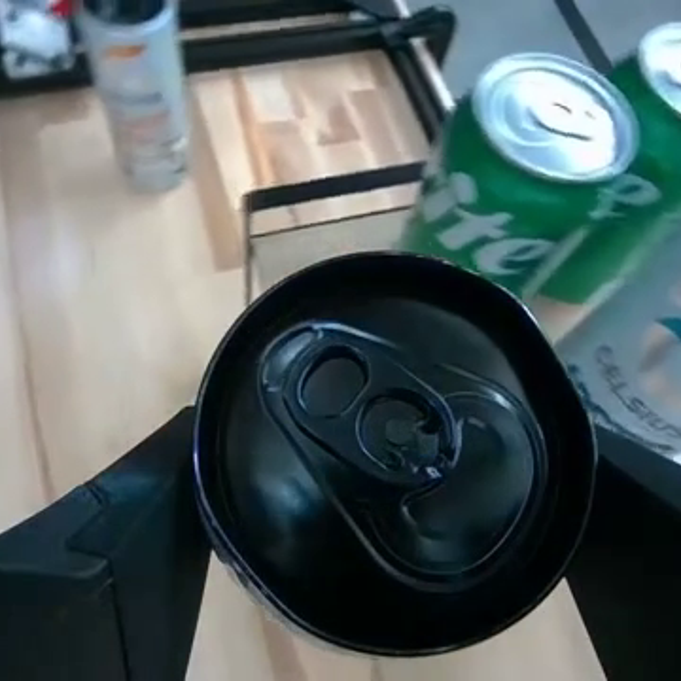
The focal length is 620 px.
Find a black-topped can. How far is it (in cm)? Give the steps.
Location: (398, 460)
Endpoints: (195, 454), (594, 454)
Apparent span = 594 - 195 = 399 px
Actual span ≈ 5.6 cm
Distance from the camera = focal length × actual span / apparent span = 620 × 5.6 / 399 = 8.7 cm
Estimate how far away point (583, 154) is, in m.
0.198
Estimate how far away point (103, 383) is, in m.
0.419
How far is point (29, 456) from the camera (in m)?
0.393
